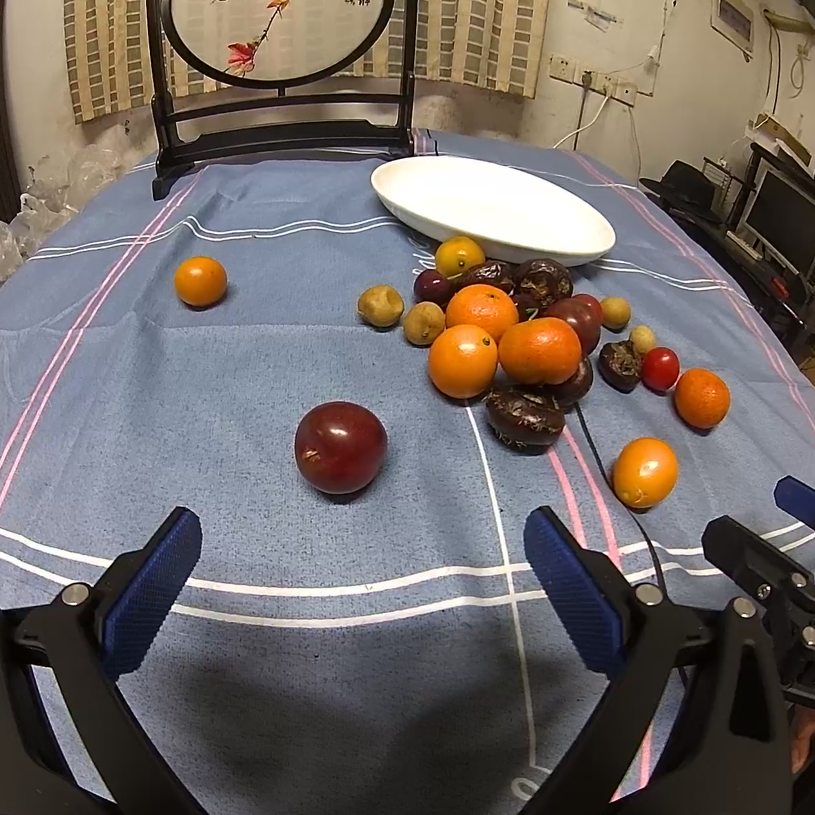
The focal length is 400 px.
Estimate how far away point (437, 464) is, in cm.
18.2
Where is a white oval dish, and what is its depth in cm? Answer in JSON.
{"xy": [495, 204], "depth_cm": 39.7}
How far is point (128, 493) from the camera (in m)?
0.166
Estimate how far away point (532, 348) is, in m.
0.175
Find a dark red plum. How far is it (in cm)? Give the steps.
Location: (339, 447)
Edges: (340, 401), (340, 496)
Size in pixels = 496 - 401 = 95 px
Actual size: about 4.0 cm
Distance from the camera = focal length * actual size / size in pixels = 400 * 4.0 / 95 = 16.8 cm
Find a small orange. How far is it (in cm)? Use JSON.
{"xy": [201, 282], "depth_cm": 24.7}
